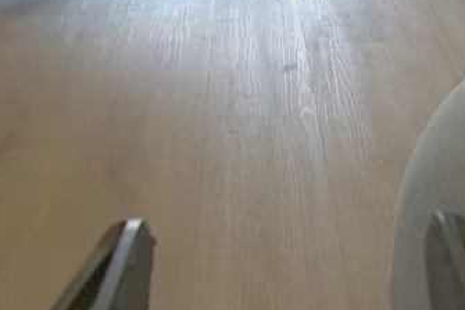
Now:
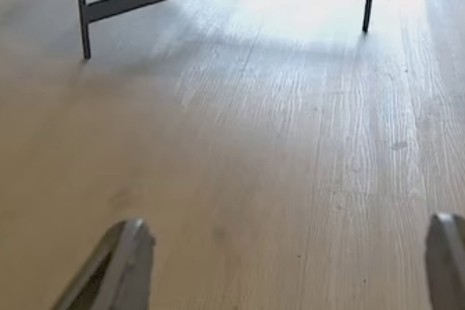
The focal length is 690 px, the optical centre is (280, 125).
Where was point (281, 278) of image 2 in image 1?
[175, 204]
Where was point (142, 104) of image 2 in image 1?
[22, 46]
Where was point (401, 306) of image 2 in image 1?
[295, 218]
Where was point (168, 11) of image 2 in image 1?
out of view
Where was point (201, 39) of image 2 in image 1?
out of view
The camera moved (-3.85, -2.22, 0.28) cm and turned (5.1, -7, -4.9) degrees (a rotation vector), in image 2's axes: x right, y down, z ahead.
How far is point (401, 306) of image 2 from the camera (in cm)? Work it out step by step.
In image 1: (295, 218)
Lens distortion: small
Without the rotation = (295, 218) rotated by (-5.1, 7, 4.9) degrees = (370, 287)
Parallax in x = 370 - 401 = -31 px
Pixels from centre = 370 - 280 = 90 px
Depth = (focal length * move right - pixels from centre * move ahead) / parallax = (690 * (-3.85) - 90 * 0.28) / (-31) = (-2656.5 - 25.2) / (-31) = -2681.7 / (-31) = 86.5 cm
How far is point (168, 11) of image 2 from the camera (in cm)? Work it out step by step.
In image 1: out of view, so can't triangulate
Depth: about 177.6 cm
